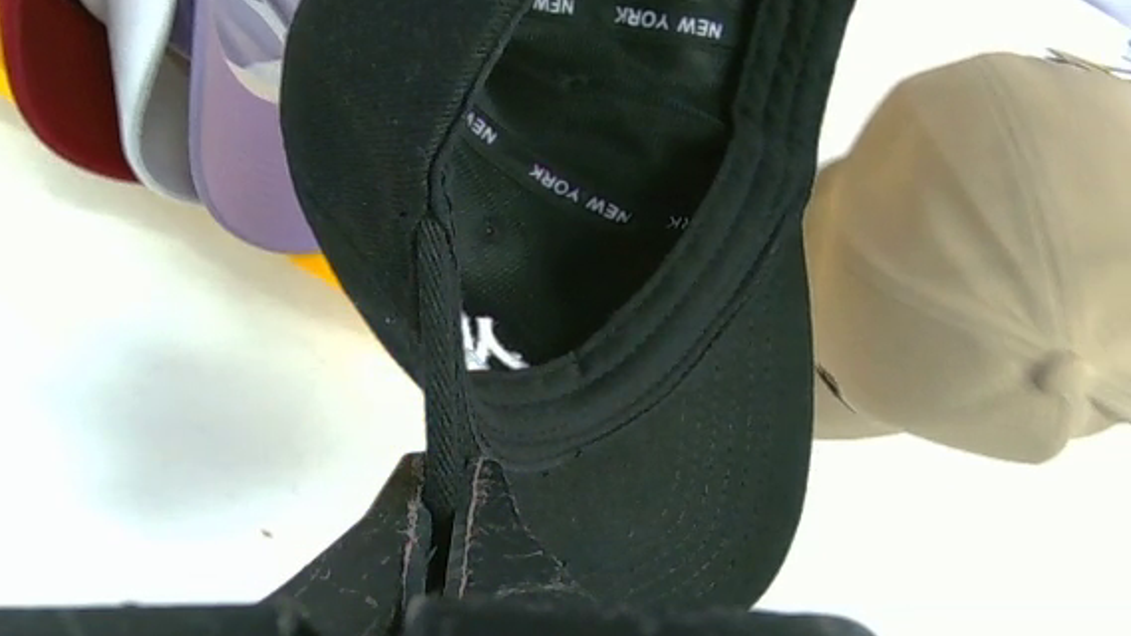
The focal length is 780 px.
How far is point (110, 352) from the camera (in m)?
0.413
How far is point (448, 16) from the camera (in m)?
0.129
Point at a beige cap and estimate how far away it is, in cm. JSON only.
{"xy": [970, 231], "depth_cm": 28.9}
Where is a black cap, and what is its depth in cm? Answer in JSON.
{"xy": [551, 108], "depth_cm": 24.6}
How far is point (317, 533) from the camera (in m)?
0.444
